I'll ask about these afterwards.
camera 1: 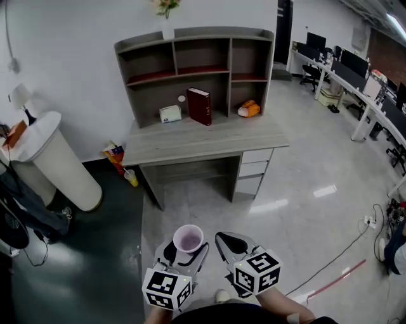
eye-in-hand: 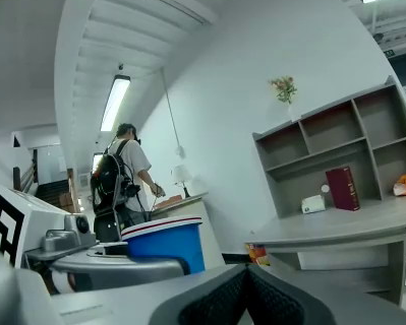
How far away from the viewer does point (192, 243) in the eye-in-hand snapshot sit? 11.7 cm
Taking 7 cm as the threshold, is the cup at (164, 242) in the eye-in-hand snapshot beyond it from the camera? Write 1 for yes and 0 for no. 1
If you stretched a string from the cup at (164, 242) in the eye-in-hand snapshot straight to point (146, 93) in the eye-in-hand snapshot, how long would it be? 292.8 cm
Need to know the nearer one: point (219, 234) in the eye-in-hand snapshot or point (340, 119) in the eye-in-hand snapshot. point (340, 119) in the eye-in-hand snapshot
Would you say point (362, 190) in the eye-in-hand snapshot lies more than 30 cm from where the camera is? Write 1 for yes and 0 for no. 1
